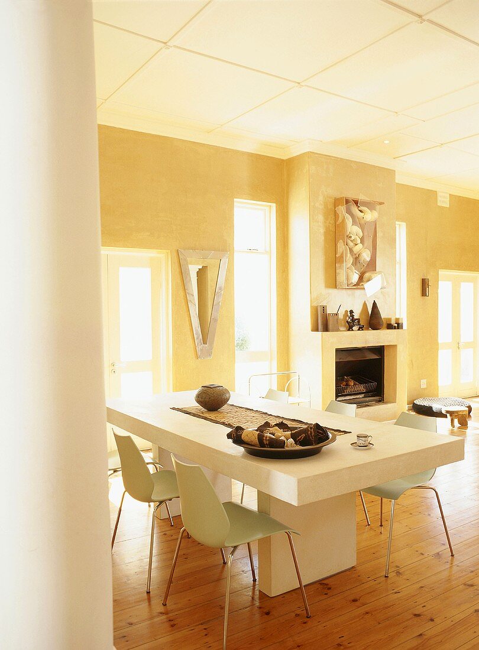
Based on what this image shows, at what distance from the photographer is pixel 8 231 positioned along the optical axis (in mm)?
1540

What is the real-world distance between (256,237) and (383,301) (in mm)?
1815

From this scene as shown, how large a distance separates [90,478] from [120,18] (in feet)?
9.91

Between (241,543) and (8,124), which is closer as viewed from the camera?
(8,124)

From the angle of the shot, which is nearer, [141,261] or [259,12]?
[259,12]

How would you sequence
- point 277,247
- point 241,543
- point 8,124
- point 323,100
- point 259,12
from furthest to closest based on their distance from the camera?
point 277,247
point 323,100
point 259,12
point 241,543
point 8,124

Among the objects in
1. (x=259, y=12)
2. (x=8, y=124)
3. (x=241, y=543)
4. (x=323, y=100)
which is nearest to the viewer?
(x=8, y=124)

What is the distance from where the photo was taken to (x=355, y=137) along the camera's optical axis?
19.1 ft

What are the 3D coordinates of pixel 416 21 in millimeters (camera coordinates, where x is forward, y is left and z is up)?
(3502, -1157, 1983)

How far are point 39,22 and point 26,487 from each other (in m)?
1.36

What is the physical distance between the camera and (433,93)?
4645 millimetres

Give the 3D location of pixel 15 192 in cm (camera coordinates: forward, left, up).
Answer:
(154, 65, 38)

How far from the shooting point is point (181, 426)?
304 centimetres

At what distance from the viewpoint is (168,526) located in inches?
142

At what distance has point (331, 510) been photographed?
2.84m

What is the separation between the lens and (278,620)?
246cm

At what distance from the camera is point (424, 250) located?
25.6ft

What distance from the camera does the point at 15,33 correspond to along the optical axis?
5.00ft

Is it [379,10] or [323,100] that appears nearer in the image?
[379,10]

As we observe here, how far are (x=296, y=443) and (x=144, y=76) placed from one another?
3.29 m

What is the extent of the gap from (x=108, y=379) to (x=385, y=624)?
11.5 ft

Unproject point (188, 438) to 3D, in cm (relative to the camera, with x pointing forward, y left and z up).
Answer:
(274, 26, -58)

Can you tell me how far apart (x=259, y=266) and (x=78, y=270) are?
15.5 feet
